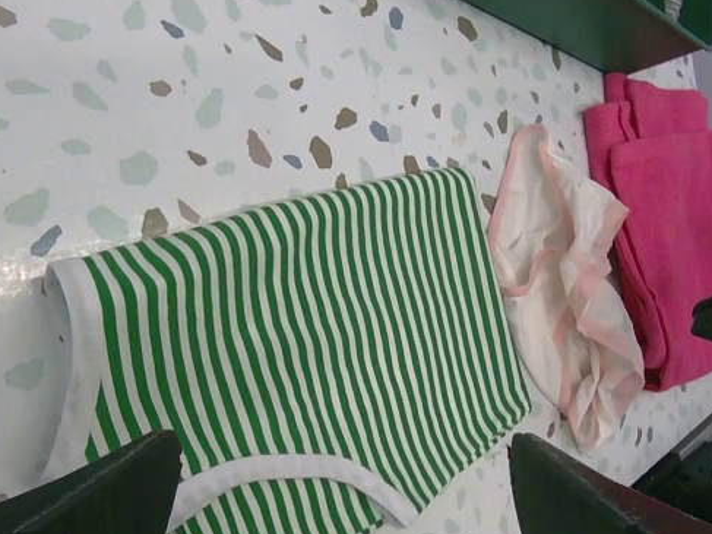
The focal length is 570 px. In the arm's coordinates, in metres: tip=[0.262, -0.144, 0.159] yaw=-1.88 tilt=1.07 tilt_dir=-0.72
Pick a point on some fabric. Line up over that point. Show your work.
Fabric: pixel (328, 325)
Going straight down, the gripper lands at: (169, 423)
Gap right in the picture: about 0.083 m
Gap up in the picture: about 0.052 m
Picture right, in the arm's axes = (cos(yaw), sin(yaw)) = (cos(-1.88), sin(-1.88)) = (-0.304, -0.953)
Picture up, in the arm's axes = (-sin(yaw), cos(yaw)) = (0.953, -0.304)
Move = gap right * picture right + gap up * picture up = 0.083 * (-0.304, -0.953) + 0.052 * (0.953, -0.304) = (0.024, -0.095) m
Goal = tip + move = (0.262, -0.144) + (0.024, -0.095) = (0.286, -0.239) m
Length of the move = sqrt(0.024^2 + (-0.095)^2) = 0.098 m
Lined up to begin with (within 0.02 m)? 0.098 >= 0.02, so no
